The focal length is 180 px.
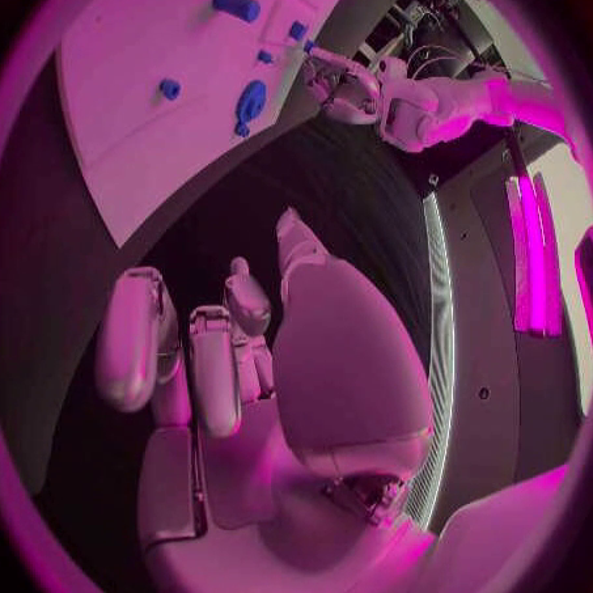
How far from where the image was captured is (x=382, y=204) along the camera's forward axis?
1.246m

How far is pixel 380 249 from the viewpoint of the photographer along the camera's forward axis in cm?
103.5

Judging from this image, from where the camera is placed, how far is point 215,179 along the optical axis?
1.026 feet

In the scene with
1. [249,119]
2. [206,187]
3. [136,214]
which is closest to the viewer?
[136,214]

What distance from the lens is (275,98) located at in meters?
0.258

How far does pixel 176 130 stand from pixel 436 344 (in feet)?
5.807

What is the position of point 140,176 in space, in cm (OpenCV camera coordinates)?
(-15.8, -10.0, 12.0)

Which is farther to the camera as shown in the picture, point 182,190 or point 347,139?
point 347,139

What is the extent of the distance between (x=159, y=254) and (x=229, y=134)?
0.643 feet

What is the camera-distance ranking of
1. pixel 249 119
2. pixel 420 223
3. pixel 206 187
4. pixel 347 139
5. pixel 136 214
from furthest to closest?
pixel 420 223
pixel 347 139
pixel 206 187
pixel 249 119
pixel 136 214

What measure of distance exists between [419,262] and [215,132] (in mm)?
1757

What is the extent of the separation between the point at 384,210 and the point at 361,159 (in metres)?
0.426

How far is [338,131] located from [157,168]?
61.19 inches

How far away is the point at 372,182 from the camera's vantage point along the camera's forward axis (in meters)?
1.260

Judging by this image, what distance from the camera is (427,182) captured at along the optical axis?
2108mm

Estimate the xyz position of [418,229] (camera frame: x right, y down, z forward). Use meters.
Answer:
(1.351, -0.583, 1.639)

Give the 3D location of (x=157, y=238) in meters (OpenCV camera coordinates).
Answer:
(-0.225, -0.076, 0.226)

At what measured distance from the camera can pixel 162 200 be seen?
7.14 inches

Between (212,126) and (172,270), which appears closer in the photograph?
(212,126)

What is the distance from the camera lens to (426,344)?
115.9 cm

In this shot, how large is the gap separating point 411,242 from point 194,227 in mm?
1708

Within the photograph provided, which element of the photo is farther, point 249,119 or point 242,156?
point 242,156

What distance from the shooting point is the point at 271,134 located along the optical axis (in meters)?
0.401
